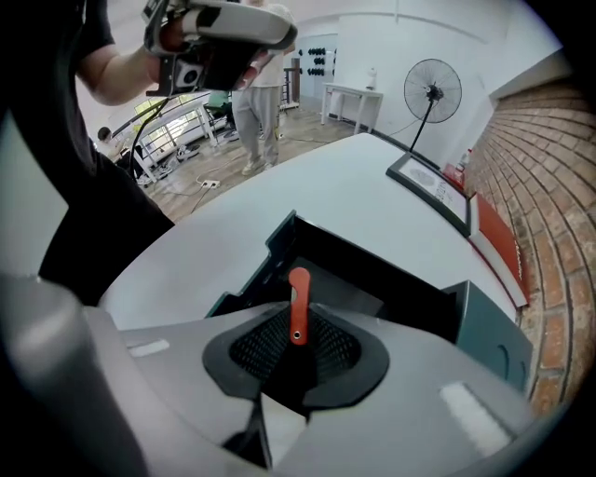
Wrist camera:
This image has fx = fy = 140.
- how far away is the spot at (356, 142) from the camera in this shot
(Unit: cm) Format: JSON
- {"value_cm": 30.9}
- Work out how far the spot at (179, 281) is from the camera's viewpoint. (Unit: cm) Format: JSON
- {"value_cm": 13.8}
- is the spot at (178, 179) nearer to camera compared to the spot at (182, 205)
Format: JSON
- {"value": false}
